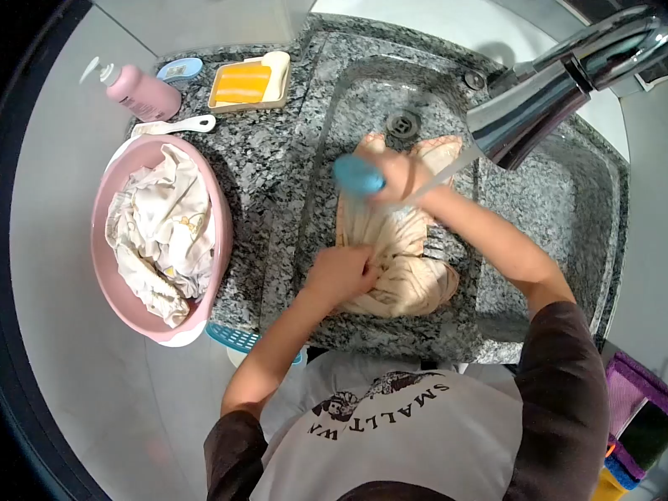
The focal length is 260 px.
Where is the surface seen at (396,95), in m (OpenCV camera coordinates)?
(0.113, -0.306, 0.425)

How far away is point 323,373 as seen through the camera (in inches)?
17.64

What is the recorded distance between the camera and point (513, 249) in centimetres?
26.6

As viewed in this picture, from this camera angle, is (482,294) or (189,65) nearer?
(189,65)

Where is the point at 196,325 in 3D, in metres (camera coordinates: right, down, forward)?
(-0.173, 0.090, 0.276)

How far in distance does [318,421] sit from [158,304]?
0.260 metres

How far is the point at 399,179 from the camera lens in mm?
348

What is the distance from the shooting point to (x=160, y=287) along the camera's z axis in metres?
0.280

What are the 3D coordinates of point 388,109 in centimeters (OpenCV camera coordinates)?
(9.7, -27.2, 43.2)

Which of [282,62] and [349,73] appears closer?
[282,62]

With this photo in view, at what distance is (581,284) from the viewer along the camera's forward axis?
422mm

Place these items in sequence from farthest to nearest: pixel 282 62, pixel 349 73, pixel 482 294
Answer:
pixel 482 294 → pixel 349 73 → pixel 282 62

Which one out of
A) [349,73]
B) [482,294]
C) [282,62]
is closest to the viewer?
[282,62]

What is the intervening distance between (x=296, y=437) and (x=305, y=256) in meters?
0.263

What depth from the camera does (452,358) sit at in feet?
1.231

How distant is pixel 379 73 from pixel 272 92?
0.213 metres

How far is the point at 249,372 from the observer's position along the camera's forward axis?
0.293m

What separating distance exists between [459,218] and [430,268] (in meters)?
0.098

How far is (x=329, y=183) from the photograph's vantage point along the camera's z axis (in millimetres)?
420

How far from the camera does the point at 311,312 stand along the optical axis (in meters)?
0.319

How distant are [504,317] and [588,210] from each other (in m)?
0.384

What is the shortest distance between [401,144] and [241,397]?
1.585 ft
